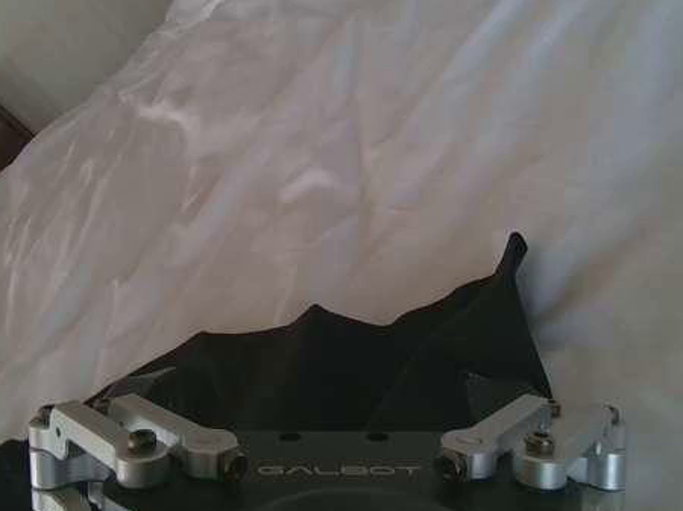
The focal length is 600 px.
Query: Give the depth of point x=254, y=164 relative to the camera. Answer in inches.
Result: ~17.5 in
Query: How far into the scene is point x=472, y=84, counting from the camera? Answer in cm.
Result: ~33.8 cm
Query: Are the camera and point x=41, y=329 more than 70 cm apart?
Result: no
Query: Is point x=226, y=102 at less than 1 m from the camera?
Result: yes
